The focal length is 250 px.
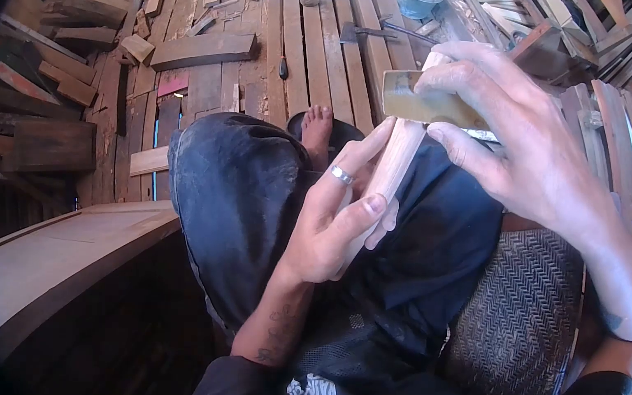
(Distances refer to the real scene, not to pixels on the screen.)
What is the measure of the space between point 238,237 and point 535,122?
0.29 m

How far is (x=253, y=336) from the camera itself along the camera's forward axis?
29.1 cm

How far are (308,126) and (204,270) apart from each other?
0.57 metres

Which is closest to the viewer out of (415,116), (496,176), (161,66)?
(496,176)

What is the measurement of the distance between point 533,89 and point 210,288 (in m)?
0.40

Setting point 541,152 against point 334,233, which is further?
point 334,233

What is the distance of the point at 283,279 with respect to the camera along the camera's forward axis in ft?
0.80

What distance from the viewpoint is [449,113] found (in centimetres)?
16.5

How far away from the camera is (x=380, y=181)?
0.20 metres

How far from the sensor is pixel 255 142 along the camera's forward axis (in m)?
0.27

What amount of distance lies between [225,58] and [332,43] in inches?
20.49

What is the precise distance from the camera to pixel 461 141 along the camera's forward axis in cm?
14.8

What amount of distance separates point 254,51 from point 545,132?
1.21 metres

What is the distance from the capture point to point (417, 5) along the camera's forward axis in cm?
104.5

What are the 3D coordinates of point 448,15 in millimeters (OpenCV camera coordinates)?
(717, -1042, 1013)

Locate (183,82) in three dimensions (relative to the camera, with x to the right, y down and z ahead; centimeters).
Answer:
(-68.5, -56.1, 105.2)

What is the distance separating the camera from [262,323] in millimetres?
278

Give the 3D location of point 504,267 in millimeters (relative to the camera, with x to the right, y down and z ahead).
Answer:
(281, 110, 294)

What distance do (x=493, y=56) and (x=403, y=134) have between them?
9.2cm

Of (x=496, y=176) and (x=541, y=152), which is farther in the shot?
(x=496, y=176)

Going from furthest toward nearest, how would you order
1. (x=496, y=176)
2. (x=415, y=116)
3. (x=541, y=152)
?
(x=415, y=116) > (x=496, y=176) > (x=541, y=152)

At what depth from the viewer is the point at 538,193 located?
10.8cm
